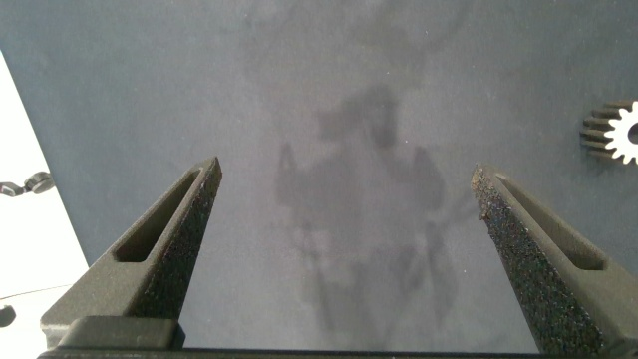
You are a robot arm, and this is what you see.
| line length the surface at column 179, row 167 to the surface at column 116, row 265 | 22.2 centimetres |
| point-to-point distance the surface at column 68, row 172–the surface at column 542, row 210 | 35.5 centimetres |
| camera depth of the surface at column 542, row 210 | 9.6 centimetres |
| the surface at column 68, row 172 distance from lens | 29.3 centimetres |
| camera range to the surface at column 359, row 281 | 28.8 centimetres |
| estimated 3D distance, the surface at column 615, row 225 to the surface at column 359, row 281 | 20.6 centimetres |
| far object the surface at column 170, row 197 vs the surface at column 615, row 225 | the surface at column 615, row 225 |
